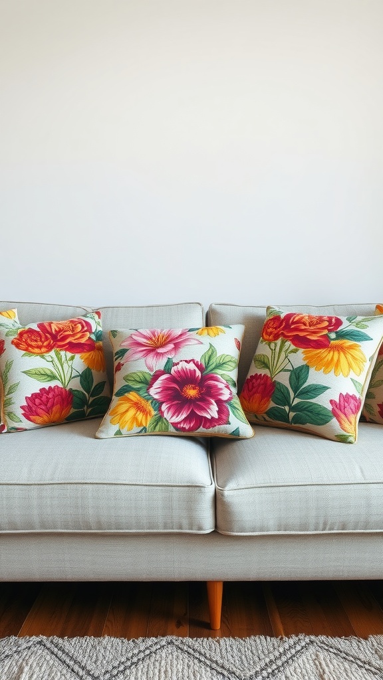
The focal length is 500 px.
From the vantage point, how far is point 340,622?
1.47 meters

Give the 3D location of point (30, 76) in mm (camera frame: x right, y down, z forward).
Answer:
(-711, -1168, 2229)

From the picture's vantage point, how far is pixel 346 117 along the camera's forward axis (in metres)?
2.22

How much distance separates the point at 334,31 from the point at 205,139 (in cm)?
71

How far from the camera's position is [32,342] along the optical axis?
5.84 feet

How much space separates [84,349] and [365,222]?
4.53 feet

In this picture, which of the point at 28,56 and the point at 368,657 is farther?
the point at 28,56

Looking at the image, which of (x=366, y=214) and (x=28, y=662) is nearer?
(x=28, y=662)

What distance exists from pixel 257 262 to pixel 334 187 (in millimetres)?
476

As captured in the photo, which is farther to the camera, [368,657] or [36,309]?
[36,309]

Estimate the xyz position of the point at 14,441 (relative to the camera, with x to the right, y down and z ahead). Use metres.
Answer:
(-0.56, 0.32, 1.59)

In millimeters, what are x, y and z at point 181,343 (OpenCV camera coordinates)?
(-33, 13, 1745)

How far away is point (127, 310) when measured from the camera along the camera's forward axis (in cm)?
204

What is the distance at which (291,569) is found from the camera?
143 cm

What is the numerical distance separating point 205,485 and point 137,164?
4.92ft

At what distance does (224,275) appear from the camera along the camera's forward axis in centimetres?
231

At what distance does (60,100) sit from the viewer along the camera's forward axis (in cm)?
223

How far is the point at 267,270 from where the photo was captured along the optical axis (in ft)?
7.57

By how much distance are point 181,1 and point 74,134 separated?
73 cm

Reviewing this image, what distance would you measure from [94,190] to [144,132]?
1.12ft

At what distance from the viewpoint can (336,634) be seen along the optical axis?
1.42 meters
